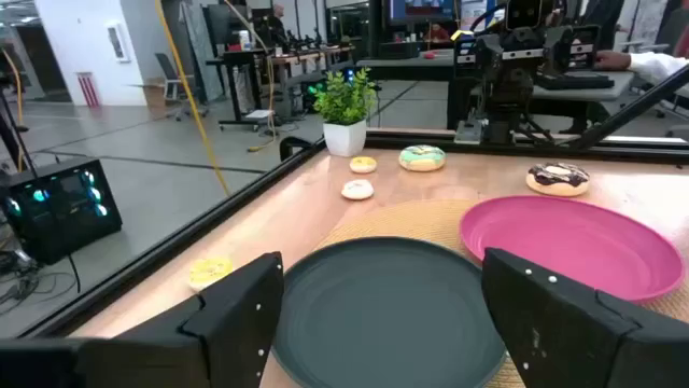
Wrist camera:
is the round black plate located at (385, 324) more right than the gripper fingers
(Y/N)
Y

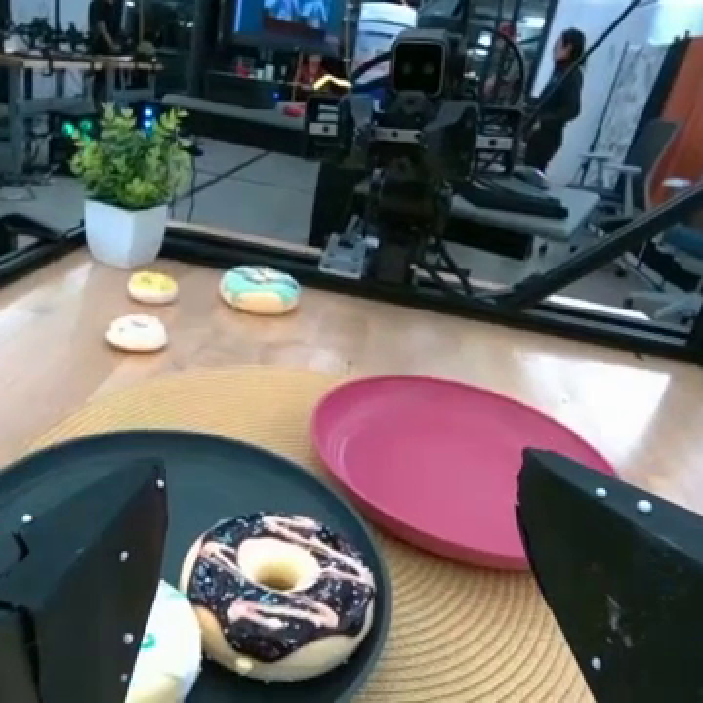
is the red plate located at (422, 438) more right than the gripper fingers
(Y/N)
Y

